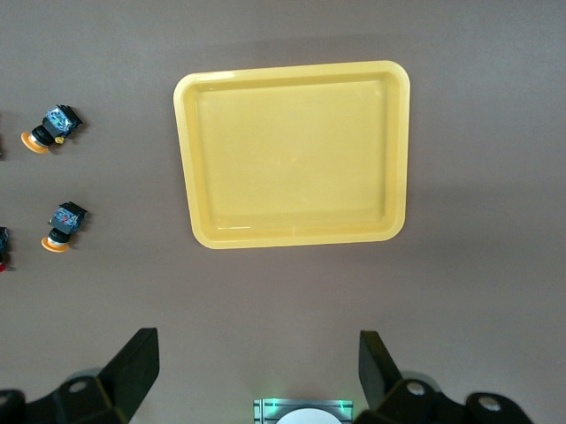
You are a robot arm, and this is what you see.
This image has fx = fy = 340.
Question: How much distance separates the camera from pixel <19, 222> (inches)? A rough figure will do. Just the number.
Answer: 23

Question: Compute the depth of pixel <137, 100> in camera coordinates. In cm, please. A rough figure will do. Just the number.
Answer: 52

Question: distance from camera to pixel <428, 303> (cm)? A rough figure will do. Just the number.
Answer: 61

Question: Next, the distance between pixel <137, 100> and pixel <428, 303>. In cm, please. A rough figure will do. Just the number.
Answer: 59

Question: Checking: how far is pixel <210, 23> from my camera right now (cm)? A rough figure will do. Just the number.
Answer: 49

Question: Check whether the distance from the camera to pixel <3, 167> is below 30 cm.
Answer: No.

